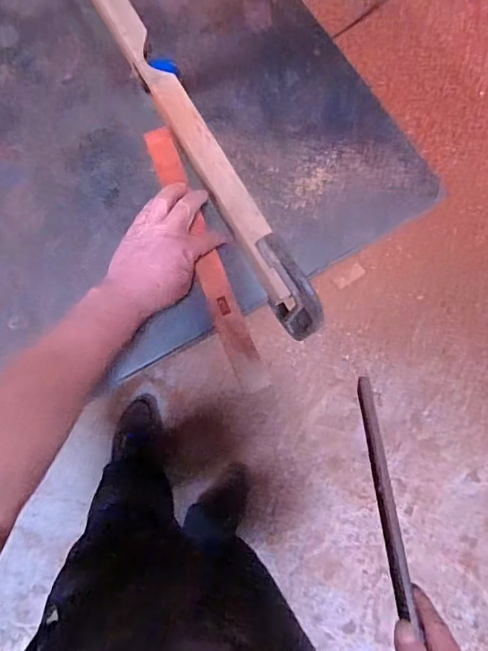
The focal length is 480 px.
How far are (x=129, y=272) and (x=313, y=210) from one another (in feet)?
0.805

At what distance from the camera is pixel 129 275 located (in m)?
0.457

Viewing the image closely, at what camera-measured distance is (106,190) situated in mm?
559

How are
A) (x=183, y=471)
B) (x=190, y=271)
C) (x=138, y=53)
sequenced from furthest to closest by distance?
(x=183, y=471)
(x=138, y=53)
(x=190, y=271)

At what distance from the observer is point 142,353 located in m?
0.537

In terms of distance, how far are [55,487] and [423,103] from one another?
152.1 centimetres

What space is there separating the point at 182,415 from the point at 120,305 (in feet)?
2.986

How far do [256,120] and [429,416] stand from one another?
101.9 cm

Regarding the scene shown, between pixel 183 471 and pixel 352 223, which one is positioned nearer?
pixel 352 223

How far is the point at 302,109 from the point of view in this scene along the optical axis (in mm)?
594

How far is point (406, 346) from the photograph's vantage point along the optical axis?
136.1cm

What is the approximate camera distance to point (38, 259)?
54.3cm

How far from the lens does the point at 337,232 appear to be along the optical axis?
22.61 inches

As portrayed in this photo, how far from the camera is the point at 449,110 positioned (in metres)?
1.427

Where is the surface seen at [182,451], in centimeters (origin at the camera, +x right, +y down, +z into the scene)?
(-16.8, 32.3, 131.0)

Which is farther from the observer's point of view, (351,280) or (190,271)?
(351,280)

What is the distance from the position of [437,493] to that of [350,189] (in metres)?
1.021

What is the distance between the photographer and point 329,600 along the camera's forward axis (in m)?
1.280

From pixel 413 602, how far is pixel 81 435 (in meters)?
1.010

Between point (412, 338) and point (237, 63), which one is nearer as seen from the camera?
point (237, 63)

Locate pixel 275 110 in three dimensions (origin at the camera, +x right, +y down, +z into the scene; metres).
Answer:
(0.040, -0.282, 0.591)

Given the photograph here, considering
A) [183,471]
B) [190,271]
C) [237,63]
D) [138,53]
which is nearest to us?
[190,271]

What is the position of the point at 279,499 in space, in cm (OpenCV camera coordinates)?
(8.3, 43.0, 130.1)
